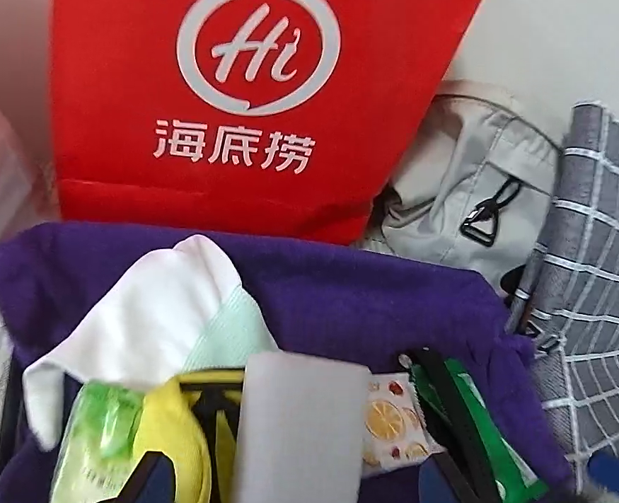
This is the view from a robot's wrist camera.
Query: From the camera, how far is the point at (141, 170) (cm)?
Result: 25.7 cm
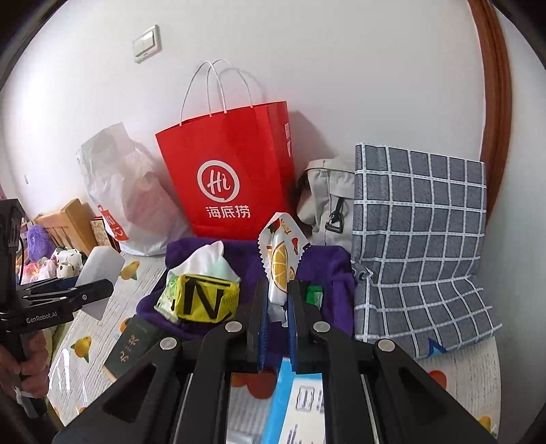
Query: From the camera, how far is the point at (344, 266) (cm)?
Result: 32.1 cm
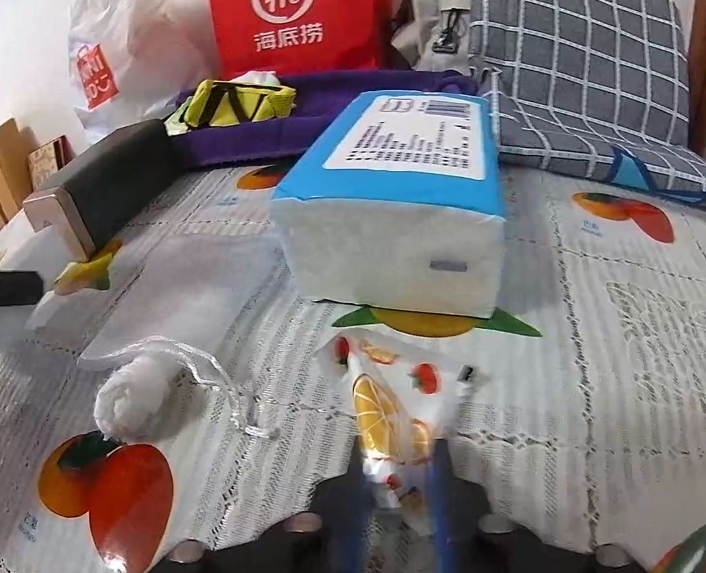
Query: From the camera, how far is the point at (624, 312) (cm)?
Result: 15.5 cm
